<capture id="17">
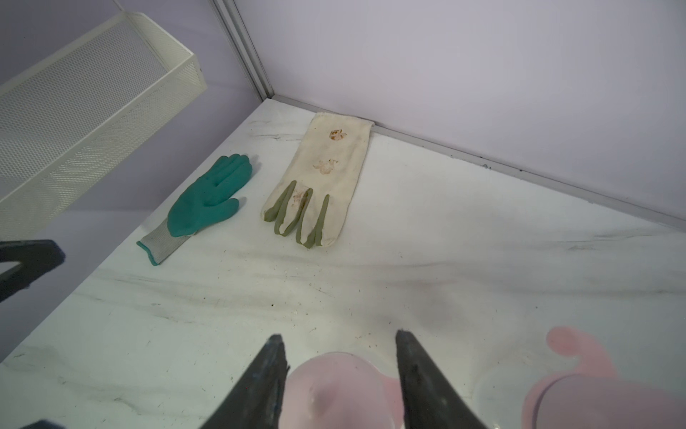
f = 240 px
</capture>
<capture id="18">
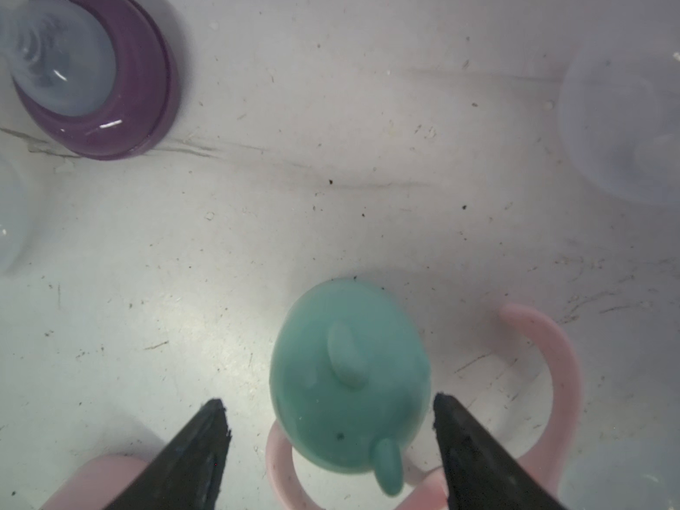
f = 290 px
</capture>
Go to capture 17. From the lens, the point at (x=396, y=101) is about 41.2 centimeters away.
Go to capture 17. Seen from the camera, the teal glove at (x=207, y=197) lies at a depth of 42.6 centimeters.
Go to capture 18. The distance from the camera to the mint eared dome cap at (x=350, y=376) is 9.3 centimeters.
